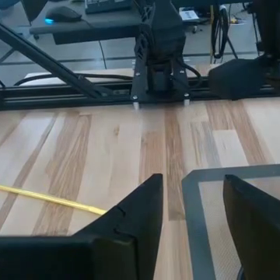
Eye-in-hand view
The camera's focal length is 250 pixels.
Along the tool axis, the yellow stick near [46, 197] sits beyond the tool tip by 21 cm.
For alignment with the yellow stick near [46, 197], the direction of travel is left.
